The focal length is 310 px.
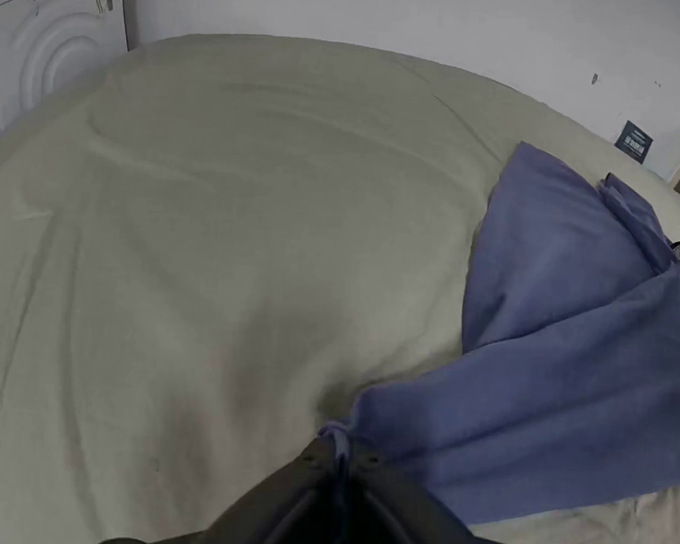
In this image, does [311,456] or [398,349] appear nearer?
[311,456]

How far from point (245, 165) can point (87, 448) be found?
0.670 ft

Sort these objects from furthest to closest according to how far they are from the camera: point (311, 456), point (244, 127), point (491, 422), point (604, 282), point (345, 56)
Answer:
point (345, 56)
point (244, 127)
point (604, 282)
point (491, 422)
point (311, 456)

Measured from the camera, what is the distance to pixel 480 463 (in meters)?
0.107

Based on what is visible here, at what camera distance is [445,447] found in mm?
112

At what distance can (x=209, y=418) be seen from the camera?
4.26 inches

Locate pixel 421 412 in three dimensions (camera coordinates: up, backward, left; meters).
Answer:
(-0.058, -0.117, -0.035)

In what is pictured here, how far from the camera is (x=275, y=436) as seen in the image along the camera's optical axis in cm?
10.8

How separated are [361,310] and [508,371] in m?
0.080

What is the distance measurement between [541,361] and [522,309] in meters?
0.035

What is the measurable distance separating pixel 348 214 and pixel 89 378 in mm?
172

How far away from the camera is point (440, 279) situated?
169mm

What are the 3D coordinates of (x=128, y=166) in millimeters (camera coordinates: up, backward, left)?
(94, -211, 174)

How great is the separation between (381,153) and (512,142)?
23.1cm

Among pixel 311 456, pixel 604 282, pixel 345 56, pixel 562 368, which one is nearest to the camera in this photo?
pixel 311 456

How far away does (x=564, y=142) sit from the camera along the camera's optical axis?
0.459 metres

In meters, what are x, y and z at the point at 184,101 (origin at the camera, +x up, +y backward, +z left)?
(0.207, -0.305, 0.182)

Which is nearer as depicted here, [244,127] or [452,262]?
[452,262]

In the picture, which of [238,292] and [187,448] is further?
[238,292]

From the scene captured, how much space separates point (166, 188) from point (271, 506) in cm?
20.9

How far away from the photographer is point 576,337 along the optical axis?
150 mm

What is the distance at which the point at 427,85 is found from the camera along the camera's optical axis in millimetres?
476

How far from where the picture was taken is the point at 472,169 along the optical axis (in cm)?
26.6
